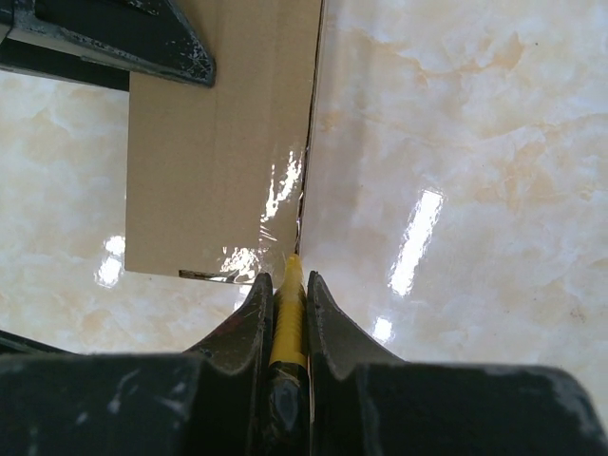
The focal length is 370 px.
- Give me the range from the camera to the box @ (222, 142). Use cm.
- 19 cm
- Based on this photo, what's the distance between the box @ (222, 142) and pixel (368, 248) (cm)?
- 11 cm
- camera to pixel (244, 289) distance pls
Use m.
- 0.25 m
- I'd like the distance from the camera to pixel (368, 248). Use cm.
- 24 cm
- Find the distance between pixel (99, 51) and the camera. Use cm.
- 14 cm
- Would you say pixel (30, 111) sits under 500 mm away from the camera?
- Yep
